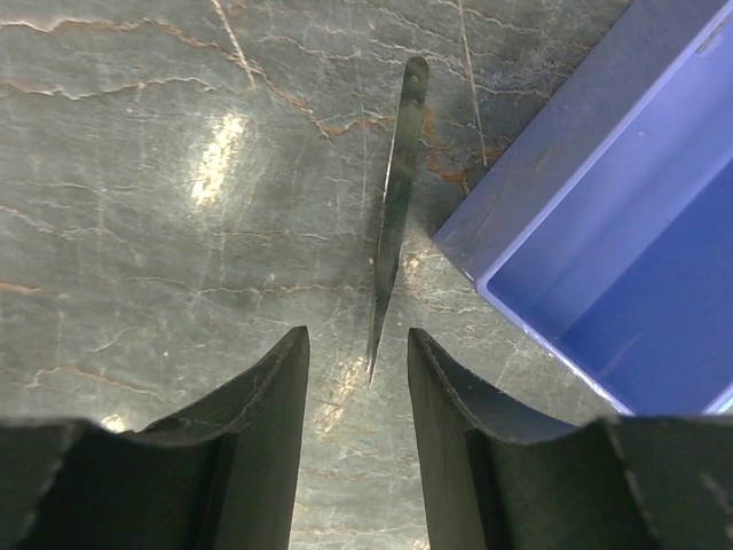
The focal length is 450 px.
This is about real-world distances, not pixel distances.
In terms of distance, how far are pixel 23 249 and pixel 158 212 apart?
2.13 inches

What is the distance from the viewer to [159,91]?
157 millimetres

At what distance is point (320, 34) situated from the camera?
156 mm

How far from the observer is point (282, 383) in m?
0.099

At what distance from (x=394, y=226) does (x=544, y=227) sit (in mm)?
58

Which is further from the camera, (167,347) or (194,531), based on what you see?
(167,347)

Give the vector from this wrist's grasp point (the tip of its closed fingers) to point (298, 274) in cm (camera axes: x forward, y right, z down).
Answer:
(2.8, -2.4, -2.1)

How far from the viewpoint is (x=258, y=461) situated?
0.247 feet

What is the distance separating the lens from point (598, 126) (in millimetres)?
109

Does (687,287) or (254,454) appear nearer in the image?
(254,454)

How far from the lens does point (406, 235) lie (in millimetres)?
176

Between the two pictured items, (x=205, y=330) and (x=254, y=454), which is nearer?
(x=254, y=454)

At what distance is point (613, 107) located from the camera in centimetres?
10.9

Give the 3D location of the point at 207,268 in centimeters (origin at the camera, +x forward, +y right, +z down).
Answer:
(17.5, -6.1, -0.3)

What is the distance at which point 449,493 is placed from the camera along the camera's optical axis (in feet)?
0.260

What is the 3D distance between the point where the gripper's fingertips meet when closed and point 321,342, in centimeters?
4.0

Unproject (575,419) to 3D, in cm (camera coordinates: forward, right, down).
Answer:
(20.2, 9.6, 6.5)

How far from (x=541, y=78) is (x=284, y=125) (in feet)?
0.314

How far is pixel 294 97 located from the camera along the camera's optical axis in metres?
0.161

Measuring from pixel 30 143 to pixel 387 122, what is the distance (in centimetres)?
12.9

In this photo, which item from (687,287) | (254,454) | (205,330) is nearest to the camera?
(254,454)

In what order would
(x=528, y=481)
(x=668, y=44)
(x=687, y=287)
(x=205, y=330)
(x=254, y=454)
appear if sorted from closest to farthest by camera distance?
(x=528, y=481)
(x=254, y=454)
(x=668, y=44)
(x=687, y=287)
(x=205, y=330)

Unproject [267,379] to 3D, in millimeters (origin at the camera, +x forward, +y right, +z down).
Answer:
(99, -21, 23)

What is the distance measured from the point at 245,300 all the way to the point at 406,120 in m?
0.093

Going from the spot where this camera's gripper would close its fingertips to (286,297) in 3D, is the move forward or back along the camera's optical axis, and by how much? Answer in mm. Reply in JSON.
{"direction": "forward", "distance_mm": 31}

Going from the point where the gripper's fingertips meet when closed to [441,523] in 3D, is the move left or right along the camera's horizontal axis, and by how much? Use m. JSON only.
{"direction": "right", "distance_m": 0.017}

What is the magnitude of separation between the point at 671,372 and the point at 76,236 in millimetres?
209
